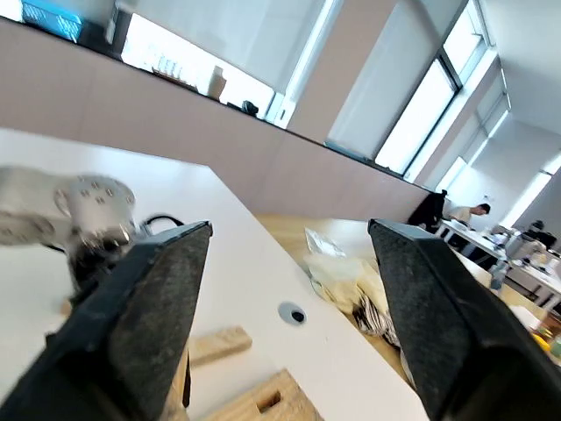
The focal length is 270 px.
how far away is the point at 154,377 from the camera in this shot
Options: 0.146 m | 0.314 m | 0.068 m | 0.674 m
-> 0.068 m
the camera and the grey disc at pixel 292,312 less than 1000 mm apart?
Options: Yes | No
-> Yes
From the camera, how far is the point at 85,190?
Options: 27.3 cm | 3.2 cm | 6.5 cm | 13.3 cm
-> 27.3 cm
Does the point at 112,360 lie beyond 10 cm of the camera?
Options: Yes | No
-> No
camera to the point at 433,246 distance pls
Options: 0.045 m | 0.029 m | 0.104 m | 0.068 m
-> 0.068 m
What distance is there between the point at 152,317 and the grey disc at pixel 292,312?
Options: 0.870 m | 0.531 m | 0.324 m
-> 0.531 m
